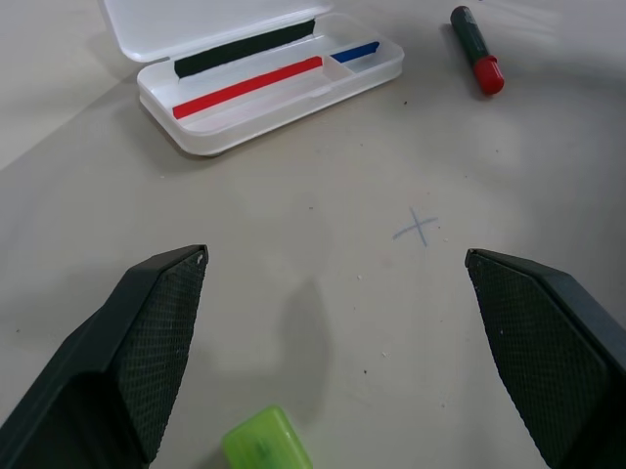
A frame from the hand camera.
What's the camera depth reading for the green cap located at <265, 445>, in centimetres? Round it. Write numbers in words.
twelve centimetres
Now determine: point <438, 63> or point <497, 350>, which is farther from the camera?
point <438, 63>
Could you estimate how far point <376, 227> is from the camera, in centimetres? Round it. Write numbers in words.
twenty-one centimetres
How much distance lies between point <497, 350> and the green cap located at <265, 445>, point to point, in centimetres? Round it. Write numbers in words.
eight centimetres
Find the depth of point <301, 129>. Answer in centimetres. Round it. Write numbers in words.
twenty-five centimetres
does point <171, 180> sit closer to the lens than point <451, 16> does
Answer yes or no.
yes
